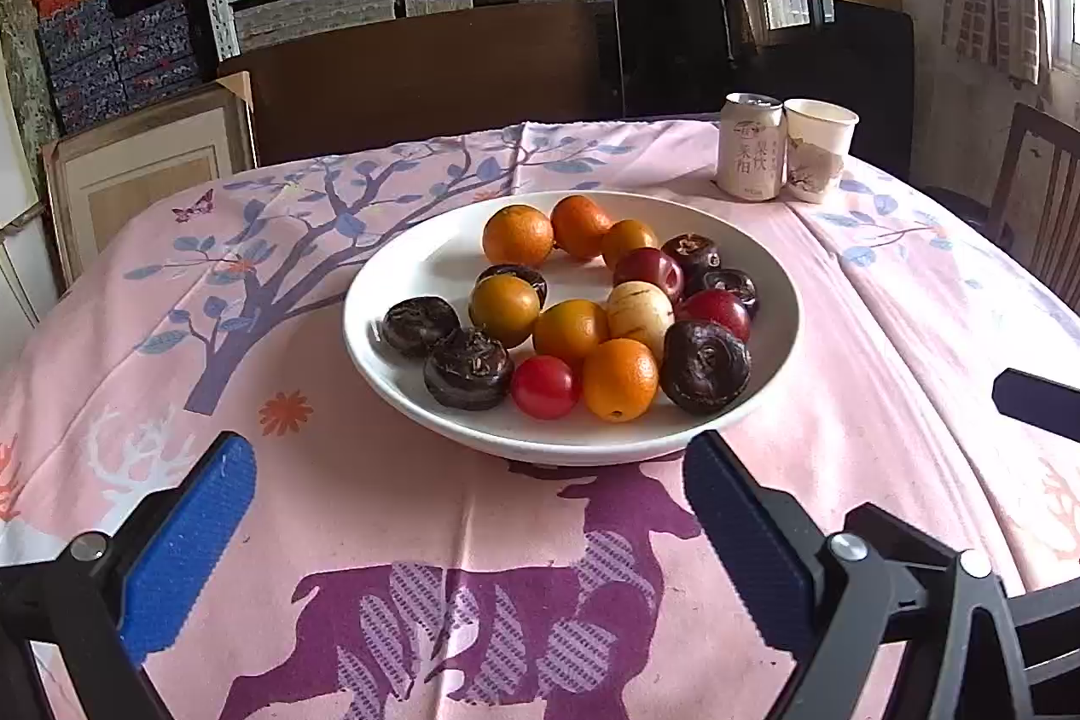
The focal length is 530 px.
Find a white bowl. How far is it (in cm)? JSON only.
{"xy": [425, 242], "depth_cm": 36.0}
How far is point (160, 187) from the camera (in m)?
1.111
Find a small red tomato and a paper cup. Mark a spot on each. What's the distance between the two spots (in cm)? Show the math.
Small red tomato: pixel (544, 387), depth ~ 22.4 cm
Paper cup: pixel (819, 148), depth ~ 37.4 cm
Offset in the image plane ~ 32.1 cm
Depth offset = 37.4 - 22.4 = 15.0 cm
Distance = sqrt(offset in the image plane**2 + depth offset**2) = sqrt(32.1**2 + 15.0**2) = 35.4 cm
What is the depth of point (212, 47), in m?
1.117
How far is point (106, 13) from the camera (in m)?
1.018
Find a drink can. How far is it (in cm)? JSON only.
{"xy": [751, 146], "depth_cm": 39.8}
